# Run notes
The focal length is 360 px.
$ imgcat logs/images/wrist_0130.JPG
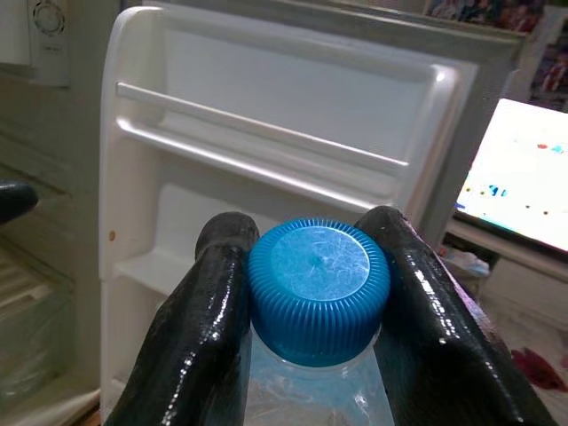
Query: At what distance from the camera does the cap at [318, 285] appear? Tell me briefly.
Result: About 6.9 centimetres from the camera.
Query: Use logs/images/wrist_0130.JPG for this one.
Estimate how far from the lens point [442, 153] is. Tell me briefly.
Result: It's 32.3 centimetres away.
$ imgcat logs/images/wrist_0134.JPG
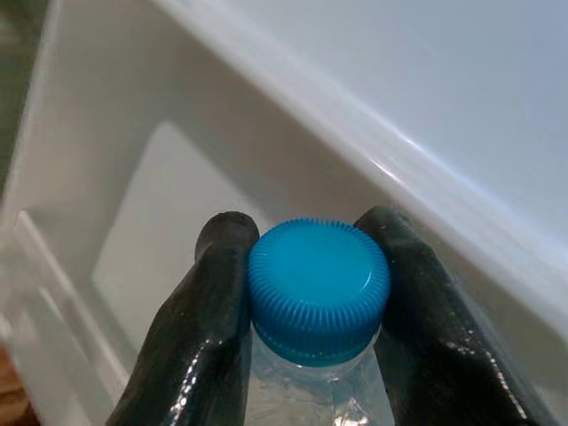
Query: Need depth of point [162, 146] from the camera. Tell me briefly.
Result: Roughly 30.8 centimetres from the viewpoint.
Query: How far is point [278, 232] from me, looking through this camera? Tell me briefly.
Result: About 7.9 centimetres from the camera.
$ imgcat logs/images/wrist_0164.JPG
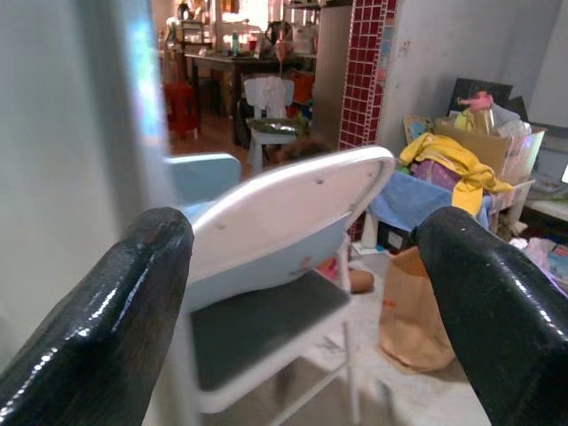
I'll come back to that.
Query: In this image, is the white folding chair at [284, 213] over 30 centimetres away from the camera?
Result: yes
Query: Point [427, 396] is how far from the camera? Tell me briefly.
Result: The camera is 97.0 centimetres from point [427, 396].
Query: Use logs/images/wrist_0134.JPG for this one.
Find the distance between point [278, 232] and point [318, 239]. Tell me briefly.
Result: Close to 0.9 centimetres.
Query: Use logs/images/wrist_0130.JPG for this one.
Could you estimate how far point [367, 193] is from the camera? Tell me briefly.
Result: Roughly 34.7 centimetres from the viewpoint.
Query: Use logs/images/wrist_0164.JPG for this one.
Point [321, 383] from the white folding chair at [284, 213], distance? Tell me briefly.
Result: Around 50.0 centimetres.
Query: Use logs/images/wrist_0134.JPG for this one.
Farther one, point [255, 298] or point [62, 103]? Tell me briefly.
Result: Point [62, 103] is the more distant one.
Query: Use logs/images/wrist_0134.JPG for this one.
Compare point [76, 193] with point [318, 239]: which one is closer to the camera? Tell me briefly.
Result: Point [318, 239] is the nearer one.
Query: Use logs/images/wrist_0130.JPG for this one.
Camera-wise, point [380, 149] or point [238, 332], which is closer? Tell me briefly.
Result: Point [238, 332] is closer to the camera.
